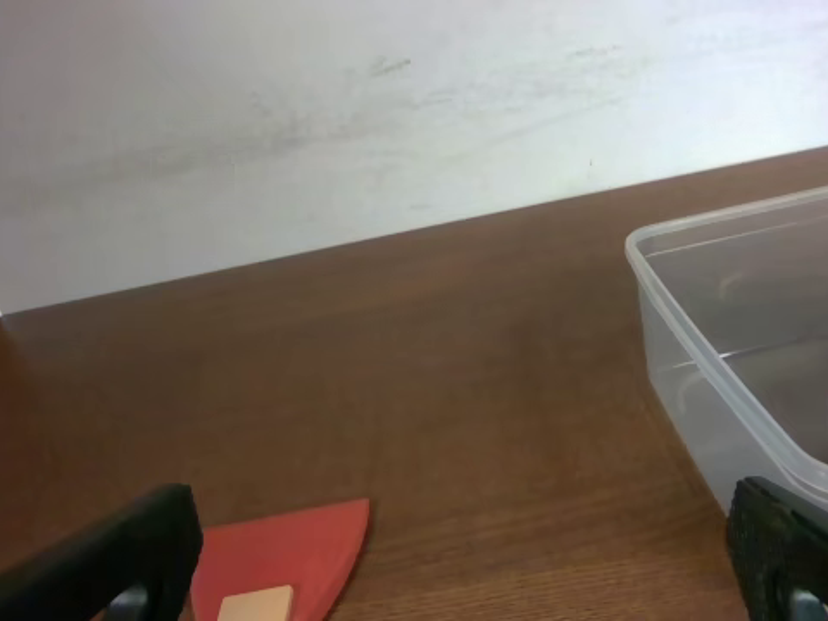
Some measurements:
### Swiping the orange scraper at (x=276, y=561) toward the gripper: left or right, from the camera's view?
Right

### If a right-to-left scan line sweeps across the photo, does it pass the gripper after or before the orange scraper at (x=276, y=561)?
Before

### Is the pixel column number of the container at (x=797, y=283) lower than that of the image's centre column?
No

